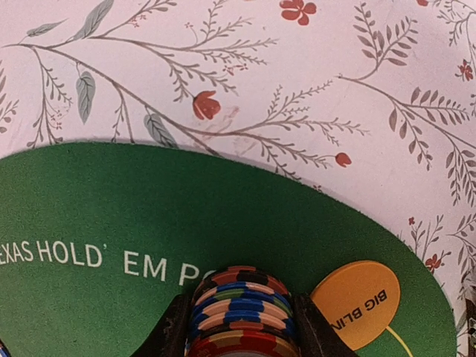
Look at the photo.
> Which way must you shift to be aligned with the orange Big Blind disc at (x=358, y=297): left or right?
right
